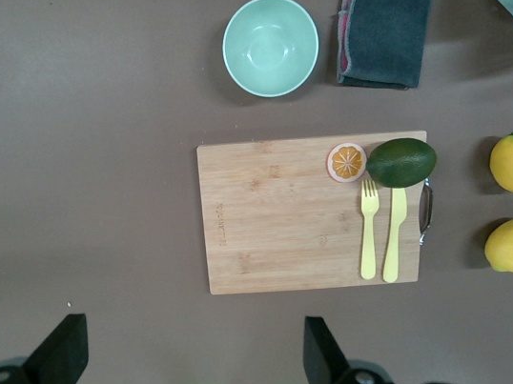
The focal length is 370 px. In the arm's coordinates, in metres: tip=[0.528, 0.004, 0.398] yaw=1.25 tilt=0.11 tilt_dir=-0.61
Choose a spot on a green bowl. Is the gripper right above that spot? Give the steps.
Green bowl: at (271, 37)
Where the gripper would land: (221, 174)
Error right in the picture ≈ 0.070 m
Error up in the picture ≈ 0.187 m
Picture right, in the arm's axes = (cos(yaw), sin(yaw)) = (cos(1.25), sin(1.25)) = (0.315, 0.949)
Picture up, in the arm's axes = (-sin(yaw), cos(yaw)) = (-0.949, 0.315)
Move = error right · picture right + error up · picture up = 0.070 · (0.315, 0.949) + 0.187 · (-0.949, 0.315) = (-0.155, 0.125) m
New position = tip + move = (0.528, 0.004) + (-0.155, 0.125) = (0.373, 0.129) m
Distance to move = √((-0.155)² + 0.125²) = 0.199 m
Lined up (within 0.02 m)? 0.199 ≥ 0.02, so no
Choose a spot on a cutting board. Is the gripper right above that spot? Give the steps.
Cutting board: at (283, 225)
Where the gripper would land: (221, 174)
Error right in the picture ≈ 0.093 m
Error up in the picture ≈ -0.080 m
Picture right, in the arm's axes = (cos(yaw), sin(yaw)) = (cos(1.25), sin(1.25)) = (0.315, 0.949)
Picture up, in the arm's axes = (-sin(yaw), cos(yaw)) = (-0.949, 0.315)
Move = error right · picture right + error up · picture up = 0.093 · (0.315, 0.949) + (-0.080) · (-0.949, 0.315) = (0.105, 0.063) m
New position = tip + move = (0.528, 0.004) + (0.105, 0.063) = (0.633, 0.067) m
Distance to move = √(0.105² + 0.063²) = 0.122 m
Lined up (within 0.02 m)? 0.122 ≥ 0.02, so no
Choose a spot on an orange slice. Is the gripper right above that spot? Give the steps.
Orange slice: at (347, 156)
Where the gripper would land: (221, 174)
Error right in the picture ≈ 0.182 m
Error up in the picture ≈ 0.024 m
Picture right, in the arm's axes = (cos(yaw), sin(yaw)) = (cos(1.25), sin(1.25)) = (0.315, 0.949)
Picture up, in the arm's axes = (-sin(yaw), cos(yaw)) = (-0.949, 0.315)
Move = error right · picture right + error up · picture up = 0.182 · (0.315, 0.949) + 0.024 · (-0.949, 0.315) = (0.035, 0.180) m
New position = tip + move = (0.528, 0.004) + (0.035, 0.180) = (0.563, 0.184) m
Distance to move = √(0.035² + 0.180²) = 0.183 m
Lined up (within 0.02 m)? 0.183 ≥ 0.02, so no
